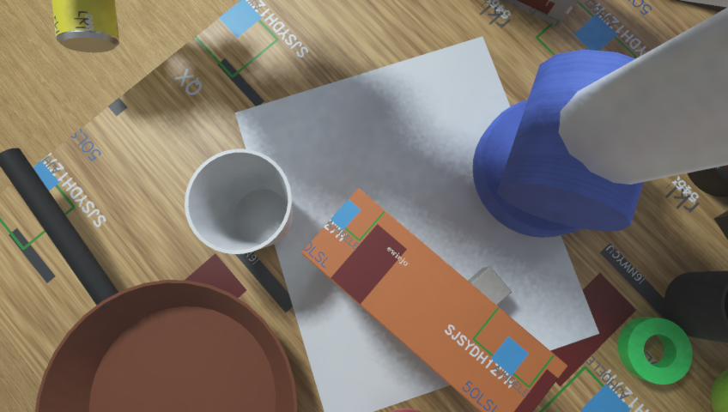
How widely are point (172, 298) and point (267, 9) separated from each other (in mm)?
334

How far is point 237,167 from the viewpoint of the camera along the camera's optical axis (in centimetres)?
45.0

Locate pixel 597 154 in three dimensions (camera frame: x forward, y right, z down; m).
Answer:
(0.344, 0.167, -0.036)

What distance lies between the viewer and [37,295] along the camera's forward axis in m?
0.500

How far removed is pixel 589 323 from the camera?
1.627 feet

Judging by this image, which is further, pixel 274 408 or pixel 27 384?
pixel 27 384

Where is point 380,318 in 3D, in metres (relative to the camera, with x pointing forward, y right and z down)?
(0.339, 0.012, 0.079)

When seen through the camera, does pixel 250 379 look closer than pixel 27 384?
Yes

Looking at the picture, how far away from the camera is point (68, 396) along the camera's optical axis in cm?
46.3

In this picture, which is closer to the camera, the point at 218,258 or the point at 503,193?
the point at 503,193

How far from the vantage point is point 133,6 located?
1.208 metres

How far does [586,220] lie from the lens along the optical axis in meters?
0.418

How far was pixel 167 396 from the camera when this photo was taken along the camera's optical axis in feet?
1.578

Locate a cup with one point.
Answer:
[239, 202]

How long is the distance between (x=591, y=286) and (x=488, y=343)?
224 mm

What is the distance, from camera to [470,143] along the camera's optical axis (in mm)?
526

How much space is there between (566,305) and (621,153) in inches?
8.95

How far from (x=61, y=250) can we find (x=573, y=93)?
475 mm
